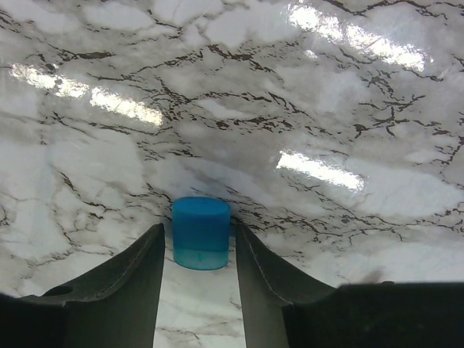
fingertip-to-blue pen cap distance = 1.7 cm
